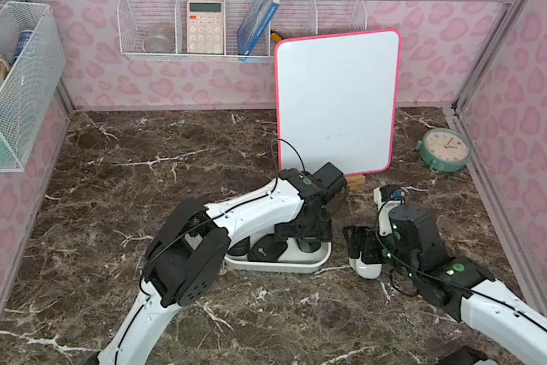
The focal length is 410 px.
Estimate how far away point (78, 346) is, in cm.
81.9
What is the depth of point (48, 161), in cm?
117.1
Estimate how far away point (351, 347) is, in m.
0.811
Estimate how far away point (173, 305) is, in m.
0.572
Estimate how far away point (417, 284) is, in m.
0.629
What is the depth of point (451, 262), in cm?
62.4
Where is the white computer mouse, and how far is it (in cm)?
(368, 271), 89.8 cm
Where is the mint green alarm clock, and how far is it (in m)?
(442, 150), 1.090 m
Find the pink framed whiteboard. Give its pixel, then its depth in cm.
(337, 100), 91.3 cm
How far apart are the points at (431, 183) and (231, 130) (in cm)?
55.3
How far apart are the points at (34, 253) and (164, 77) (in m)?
0.568
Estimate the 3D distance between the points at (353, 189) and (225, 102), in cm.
47.4
